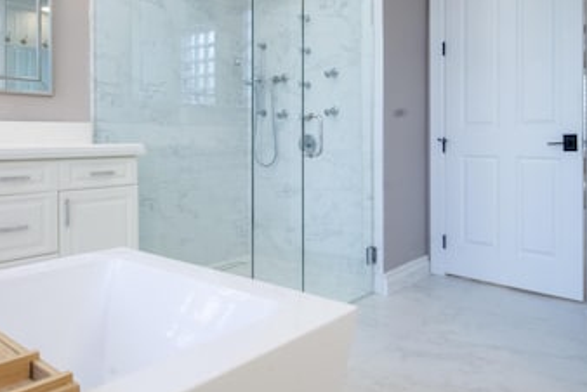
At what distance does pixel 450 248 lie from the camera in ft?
11.9

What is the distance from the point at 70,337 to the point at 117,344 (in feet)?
0.33

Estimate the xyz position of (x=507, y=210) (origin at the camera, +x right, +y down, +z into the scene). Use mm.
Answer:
(1281, 71, 3371)

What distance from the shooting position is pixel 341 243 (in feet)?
11.1

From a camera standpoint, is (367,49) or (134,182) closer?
(134,182)

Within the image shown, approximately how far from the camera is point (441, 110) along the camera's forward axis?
3553mm

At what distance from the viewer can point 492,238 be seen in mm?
3445

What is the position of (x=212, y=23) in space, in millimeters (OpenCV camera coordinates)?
(-534, -1139, 3360)

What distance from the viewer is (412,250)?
3.55 metres

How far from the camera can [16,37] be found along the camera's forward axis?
8.34 feet

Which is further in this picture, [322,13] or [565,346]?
[322,13]

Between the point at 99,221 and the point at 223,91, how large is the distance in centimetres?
134

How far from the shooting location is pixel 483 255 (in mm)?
3499

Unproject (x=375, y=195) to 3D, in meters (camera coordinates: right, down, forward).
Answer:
(0.48, -0.02, 3.24)

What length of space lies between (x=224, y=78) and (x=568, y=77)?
202 cm

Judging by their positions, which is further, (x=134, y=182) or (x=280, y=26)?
(x=280, y=26)

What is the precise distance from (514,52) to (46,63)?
269cm

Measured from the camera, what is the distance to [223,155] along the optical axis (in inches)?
136

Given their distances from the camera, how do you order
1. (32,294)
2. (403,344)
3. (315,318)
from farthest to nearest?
(403,344) > (32,294) > (315,318)

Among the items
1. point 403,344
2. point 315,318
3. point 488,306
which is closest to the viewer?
point 315,318

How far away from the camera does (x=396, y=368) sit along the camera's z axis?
2.28 metres

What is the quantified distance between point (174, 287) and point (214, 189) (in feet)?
7.71

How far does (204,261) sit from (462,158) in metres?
1.78
